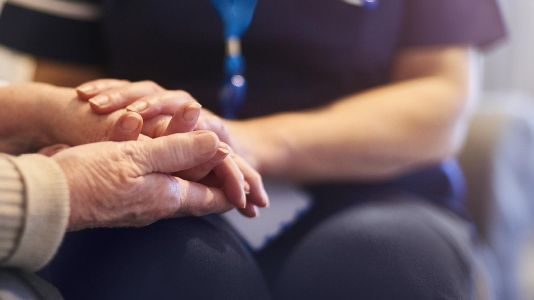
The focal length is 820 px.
What is the longest dimension of the ribbed cuff of sweater at <40, 211>? Answer: Looks like 77 mm.
